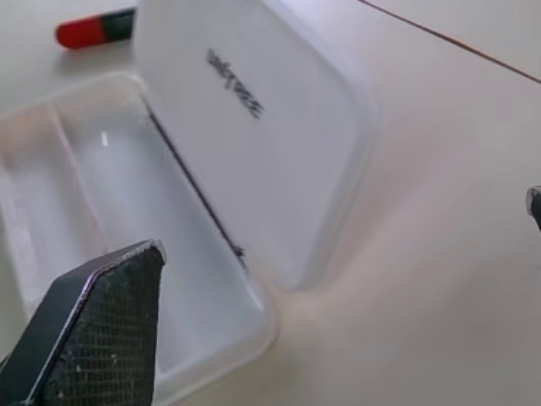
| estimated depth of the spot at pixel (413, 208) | 23.9 cm |
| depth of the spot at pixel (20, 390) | 6.2 cm |
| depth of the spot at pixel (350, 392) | 18.6 cm |
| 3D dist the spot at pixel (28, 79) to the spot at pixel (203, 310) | 19.4 cm |
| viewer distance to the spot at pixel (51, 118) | 29.6 cm |
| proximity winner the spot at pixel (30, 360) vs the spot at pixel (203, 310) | the spot at pixel (30, 360) |
